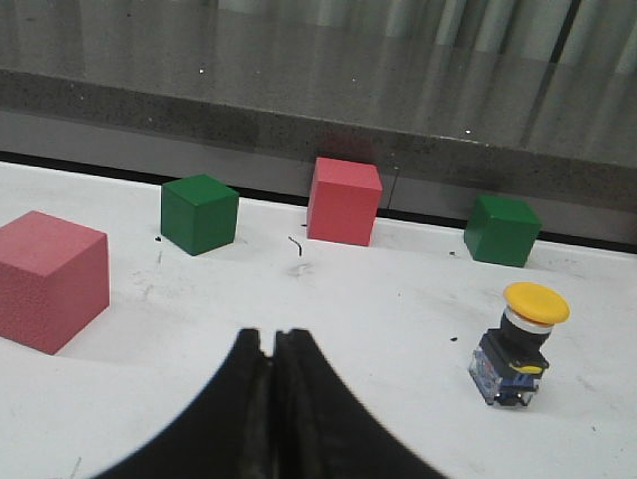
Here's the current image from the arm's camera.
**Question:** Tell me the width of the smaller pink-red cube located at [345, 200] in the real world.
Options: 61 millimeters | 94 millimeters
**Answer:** 61 millimeters

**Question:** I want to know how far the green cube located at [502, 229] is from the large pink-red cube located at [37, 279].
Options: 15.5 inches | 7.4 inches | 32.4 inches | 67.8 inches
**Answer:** 15.5 inches

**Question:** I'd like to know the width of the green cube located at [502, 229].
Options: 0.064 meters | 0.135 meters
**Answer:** 0.064 meters

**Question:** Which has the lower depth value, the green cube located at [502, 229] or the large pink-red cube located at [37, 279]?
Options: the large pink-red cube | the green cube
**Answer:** the large pink-red cube

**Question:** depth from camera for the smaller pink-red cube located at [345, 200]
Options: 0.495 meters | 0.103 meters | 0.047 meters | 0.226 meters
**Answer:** 0.495 meters

